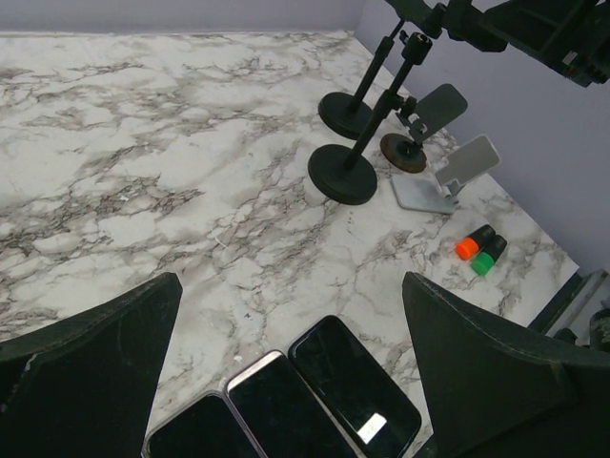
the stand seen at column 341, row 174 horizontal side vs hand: Right.
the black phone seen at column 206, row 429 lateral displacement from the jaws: 8.0 cm to the left.
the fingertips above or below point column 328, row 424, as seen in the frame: Above.
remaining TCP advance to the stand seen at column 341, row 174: 34.7 cm.
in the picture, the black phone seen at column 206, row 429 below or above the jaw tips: Below.
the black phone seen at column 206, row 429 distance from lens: 31.7 cm.
